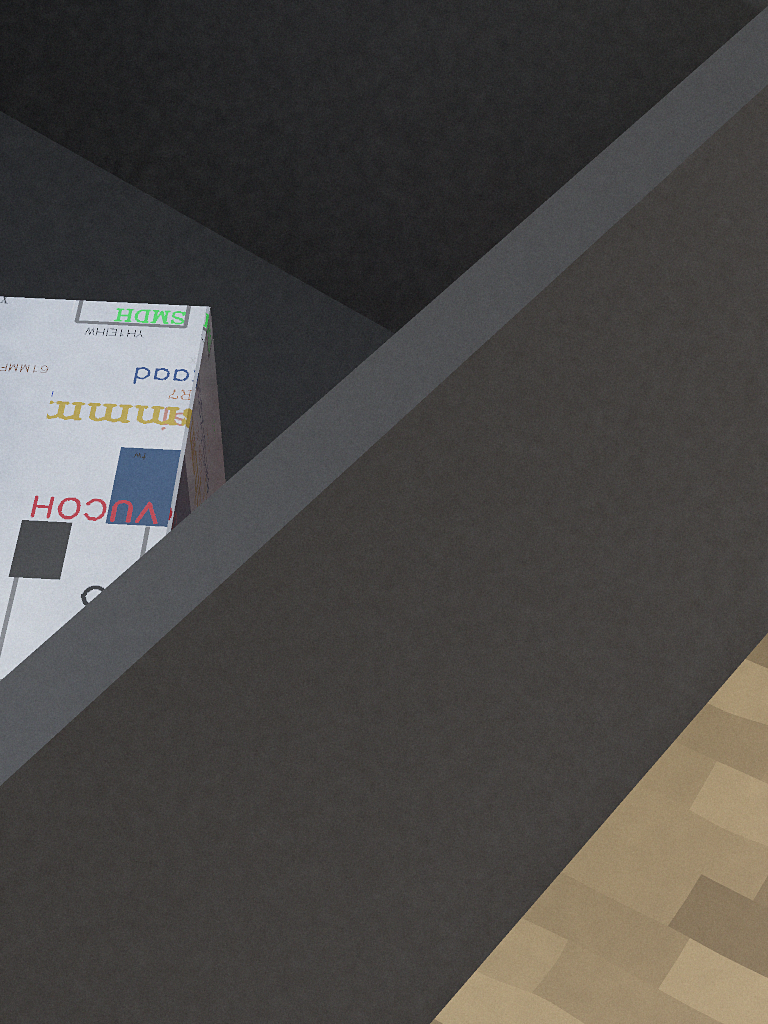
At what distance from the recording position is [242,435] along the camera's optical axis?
2.057 feet

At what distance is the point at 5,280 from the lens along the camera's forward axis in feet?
2.20

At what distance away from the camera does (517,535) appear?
39.8 centimetres

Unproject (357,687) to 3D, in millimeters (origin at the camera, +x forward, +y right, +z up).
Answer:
(372, -5, -31)

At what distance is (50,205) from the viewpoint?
693mm

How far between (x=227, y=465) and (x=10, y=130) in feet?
0.56

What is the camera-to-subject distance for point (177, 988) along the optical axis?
1.225 ft

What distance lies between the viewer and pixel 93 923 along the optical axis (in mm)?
334

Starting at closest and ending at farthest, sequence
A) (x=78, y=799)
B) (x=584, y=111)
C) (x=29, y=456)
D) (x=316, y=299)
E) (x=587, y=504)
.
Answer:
(x=78, y=799) < (x=587, y=504) < (x=29, y=456) < (x=584, y=111) < (x=316, y=299)

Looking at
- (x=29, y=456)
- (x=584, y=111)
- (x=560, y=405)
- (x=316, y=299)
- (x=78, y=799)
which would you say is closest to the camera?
(x=78, y=799)

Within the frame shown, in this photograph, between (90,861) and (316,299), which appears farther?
(316,299)

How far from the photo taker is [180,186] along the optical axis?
0.68m

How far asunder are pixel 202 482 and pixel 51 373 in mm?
47

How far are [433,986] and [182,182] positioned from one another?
11.54 inches

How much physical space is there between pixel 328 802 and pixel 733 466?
0.479ft

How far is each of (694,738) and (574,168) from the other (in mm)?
152

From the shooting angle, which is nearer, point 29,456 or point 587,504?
point 587,504

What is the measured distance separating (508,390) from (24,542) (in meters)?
0.16

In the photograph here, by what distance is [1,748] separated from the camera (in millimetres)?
293

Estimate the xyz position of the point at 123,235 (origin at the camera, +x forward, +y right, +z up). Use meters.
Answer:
(0.684, -0.083, 0.088)

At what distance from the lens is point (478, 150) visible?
57.7 centimetres

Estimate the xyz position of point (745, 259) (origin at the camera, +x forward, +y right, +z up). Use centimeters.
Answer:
(42.4, 7.2, 5.0)

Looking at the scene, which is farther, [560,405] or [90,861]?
[560,405]
